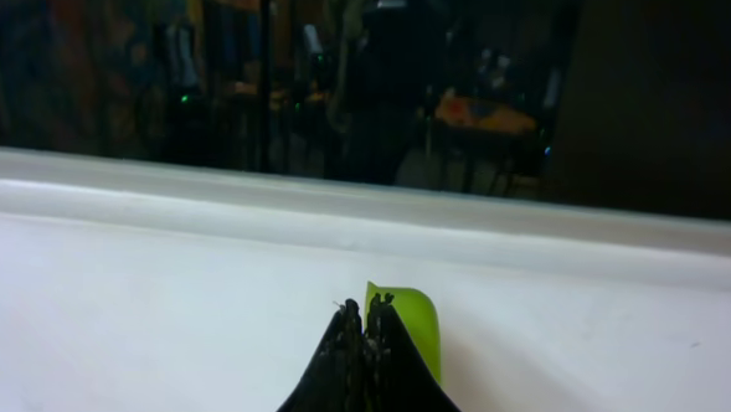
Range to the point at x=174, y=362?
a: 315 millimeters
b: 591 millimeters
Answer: a
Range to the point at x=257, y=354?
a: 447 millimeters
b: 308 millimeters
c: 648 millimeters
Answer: b
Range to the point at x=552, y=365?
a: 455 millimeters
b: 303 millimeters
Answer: b
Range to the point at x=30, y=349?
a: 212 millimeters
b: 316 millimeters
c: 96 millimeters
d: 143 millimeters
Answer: b
